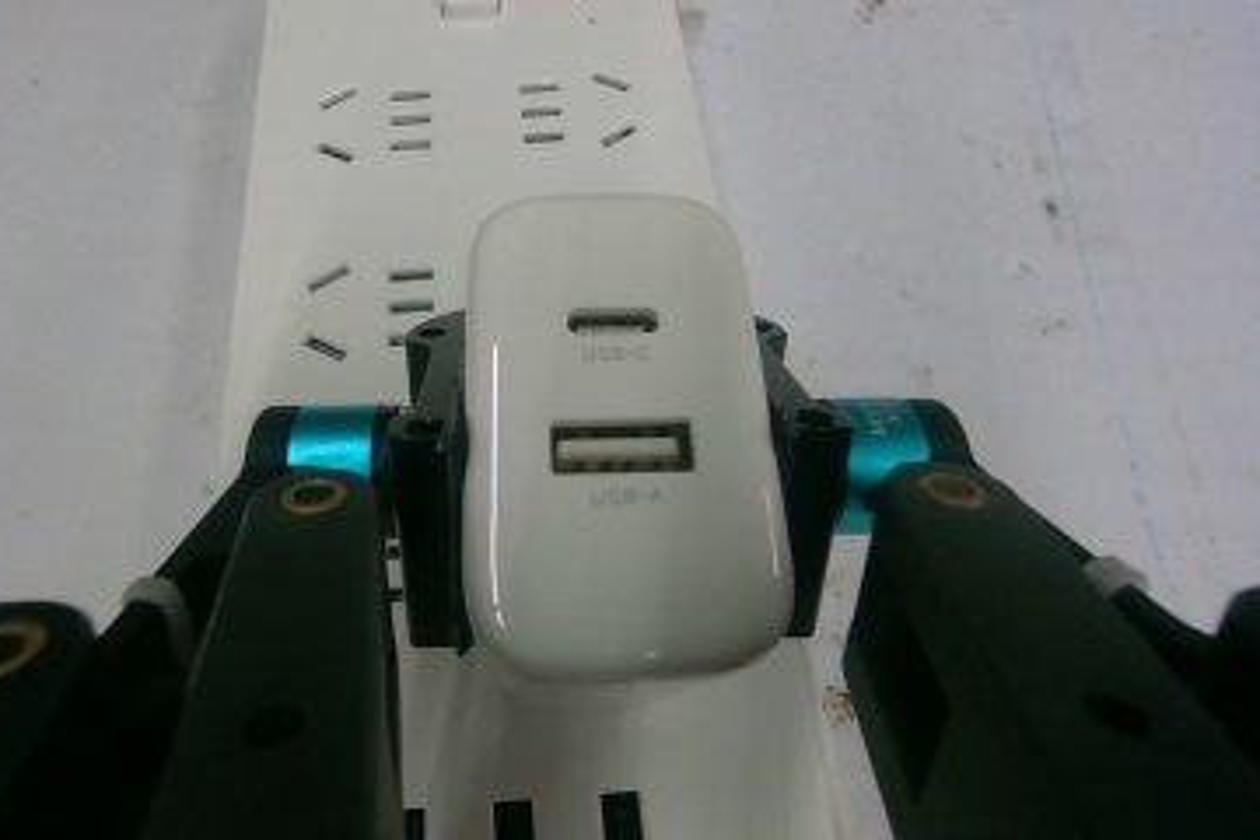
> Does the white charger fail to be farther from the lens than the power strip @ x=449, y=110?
yes
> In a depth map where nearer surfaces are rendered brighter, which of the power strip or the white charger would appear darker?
the power strip
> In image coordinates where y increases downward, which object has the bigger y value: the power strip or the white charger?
the white charger
